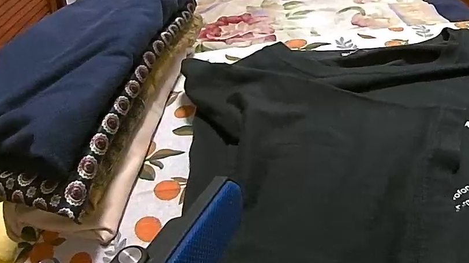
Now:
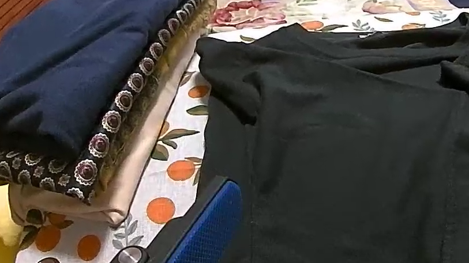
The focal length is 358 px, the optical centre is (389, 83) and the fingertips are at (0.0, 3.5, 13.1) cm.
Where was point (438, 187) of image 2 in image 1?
[411, 205]
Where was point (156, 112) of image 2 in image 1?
[143, 132]
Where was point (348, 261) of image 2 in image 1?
out of view
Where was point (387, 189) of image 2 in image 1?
[362, 207]
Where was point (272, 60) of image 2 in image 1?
[254, 80]
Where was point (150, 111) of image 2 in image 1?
[137, 131]
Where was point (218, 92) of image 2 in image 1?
[202, 113]
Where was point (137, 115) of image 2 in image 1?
[125, 136]
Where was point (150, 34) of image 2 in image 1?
[135, 57]
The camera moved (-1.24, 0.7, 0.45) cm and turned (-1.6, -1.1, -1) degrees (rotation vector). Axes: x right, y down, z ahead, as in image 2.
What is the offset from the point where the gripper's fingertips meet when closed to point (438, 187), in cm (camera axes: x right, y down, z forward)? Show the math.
In image 1: (411, 205)
Lens distortion: small
Without the rotation = (411, 205) rotated by (1.6, 1.1, 1) degrees = (416, 195)
Shift in x = 416 − 438 = -22 px
Pixels from centre = 416 − 389 = 27 px
Depth = (focal length × move right − pixels from centre × move ahead) / shift = (358 × (-1.24) − 27 × 0.45) / (-22) = (-443.92 − 12.15) / (-22) = -456.07 / (-22) = 20.7 cm
Right of the camera ≈ 2.9 cm
Down from the camera ≈ 6.3 cm
From the fingertips = (right, down, depth) − fingertips = (2.9, 6.3, 20.7) − (0.0, 3.5, 13.1) = (2.9, 2.8, 7.6) cm
Between the fingers? no
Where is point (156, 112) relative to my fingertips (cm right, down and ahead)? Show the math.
In image 1: (143, 132)
Lens distortion: too large to triangulate
Estimated depth ≈ 22.7 cm
Right of the camera ≈ -17.5 cm
Down from the camera ≈ 2.2 cm
From the fingertips = (right, down, depth) − fingertips = (-17.5, 2.2, 22.7) − (0.0, 3.5, 13.1) = (-17.5, -1.3, 9.6) cm
Between the fingers? no
